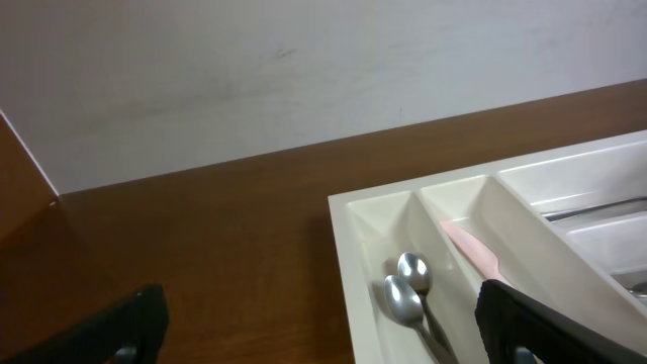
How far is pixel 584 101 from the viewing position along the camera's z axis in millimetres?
551

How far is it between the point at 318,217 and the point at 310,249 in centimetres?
5.8

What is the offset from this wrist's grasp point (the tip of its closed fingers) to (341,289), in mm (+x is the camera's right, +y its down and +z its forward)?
(16, 69, 219)

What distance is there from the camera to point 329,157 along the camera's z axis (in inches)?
22.09

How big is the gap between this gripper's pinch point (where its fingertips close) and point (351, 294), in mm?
162

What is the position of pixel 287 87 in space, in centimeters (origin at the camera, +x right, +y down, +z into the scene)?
(-6.5, -16.5, 56.9)

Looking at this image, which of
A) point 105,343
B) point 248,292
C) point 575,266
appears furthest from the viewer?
point 248,292

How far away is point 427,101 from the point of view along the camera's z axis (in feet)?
1.939

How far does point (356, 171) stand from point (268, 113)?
203mm

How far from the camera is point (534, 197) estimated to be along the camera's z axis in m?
0.355

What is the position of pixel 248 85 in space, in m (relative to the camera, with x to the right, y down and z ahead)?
(-0.133, -0.167, 0.564)

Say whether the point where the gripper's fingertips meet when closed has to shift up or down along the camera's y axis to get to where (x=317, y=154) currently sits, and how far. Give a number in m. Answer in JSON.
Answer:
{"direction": "up", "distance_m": 0.084}

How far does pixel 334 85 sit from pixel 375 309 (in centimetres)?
40.2

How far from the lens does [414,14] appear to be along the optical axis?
524 millimetres

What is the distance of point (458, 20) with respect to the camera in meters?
0.530

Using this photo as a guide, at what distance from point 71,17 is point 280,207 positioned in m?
0.448

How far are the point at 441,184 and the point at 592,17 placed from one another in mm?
461

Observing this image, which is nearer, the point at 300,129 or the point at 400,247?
the point at 400,247

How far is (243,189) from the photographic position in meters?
0.524

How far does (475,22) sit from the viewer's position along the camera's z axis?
53.2cm

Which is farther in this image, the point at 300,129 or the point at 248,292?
the point at 300,129

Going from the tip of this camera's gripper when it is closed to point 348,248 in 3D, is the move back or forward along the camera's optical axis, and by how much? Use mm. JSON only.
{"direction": "forward", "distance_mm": 196}

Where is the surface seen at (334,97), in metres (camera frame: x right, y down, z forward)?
(0.016, -0.150, 0.581)

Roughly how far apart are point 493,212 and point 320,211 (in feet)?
0.665

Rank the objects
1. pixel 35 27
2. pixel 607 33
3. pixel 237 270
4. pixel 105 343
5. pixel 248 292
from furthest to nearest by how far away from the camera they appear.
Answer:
pixel 607 33 > pixel 35 27 > pixel 237 270 > pixel 248 292 > pixel 105 343

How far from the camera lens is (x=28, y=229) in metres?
0.550
